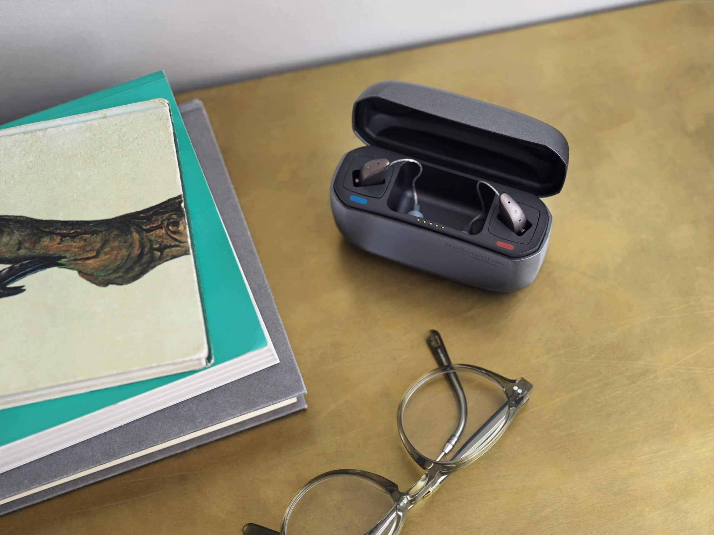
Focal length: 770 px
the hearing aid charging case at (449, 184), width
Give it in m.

0.096 m

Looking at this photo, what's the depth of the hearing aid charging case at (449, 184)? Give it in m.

0.366 m

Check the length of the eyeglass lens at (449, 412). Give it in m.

0.045 m

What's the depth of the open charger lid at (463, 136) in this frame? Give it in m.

0.357 m

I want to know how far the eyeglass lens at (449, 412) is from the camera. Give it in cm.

33.8 cm

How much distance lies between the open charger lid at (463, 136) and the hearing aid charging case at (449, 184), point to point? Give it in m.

0.024 m

